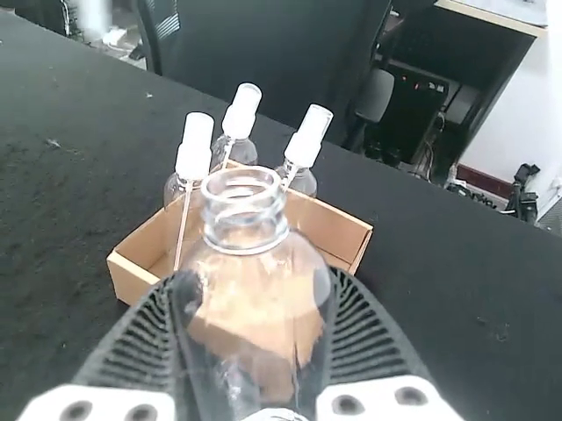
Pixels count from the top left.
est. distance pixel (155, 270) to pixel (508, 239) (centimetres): 35.0
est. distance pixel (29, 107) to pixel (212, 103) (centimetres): 20.2
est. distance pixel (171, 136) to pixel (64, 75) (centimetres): 17.3
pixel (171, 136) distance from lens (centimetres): 44.5
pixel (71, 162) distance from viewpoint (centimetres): 39.2
